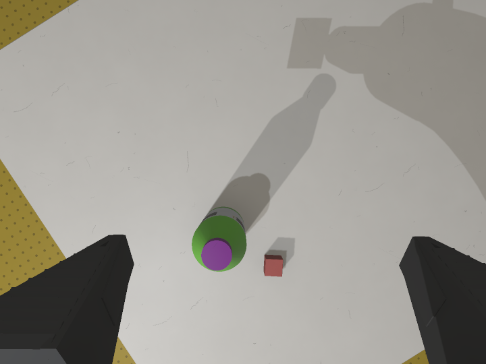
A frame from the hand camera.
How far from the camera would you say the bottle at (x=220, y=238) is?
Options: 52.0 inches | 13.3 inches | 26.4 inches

13.3 inches

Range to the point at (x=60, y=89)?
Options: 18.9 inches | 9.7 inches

18.9 inches

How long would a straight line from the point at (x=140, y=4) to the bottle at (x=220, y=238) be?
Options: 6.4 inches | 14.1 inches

14.1 inches

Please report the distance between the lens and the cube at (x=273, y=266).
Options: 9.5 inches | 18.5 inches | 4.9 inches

18.5 inches

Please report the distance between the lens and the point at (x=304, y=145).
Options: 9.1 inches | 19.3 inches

19.3 inches

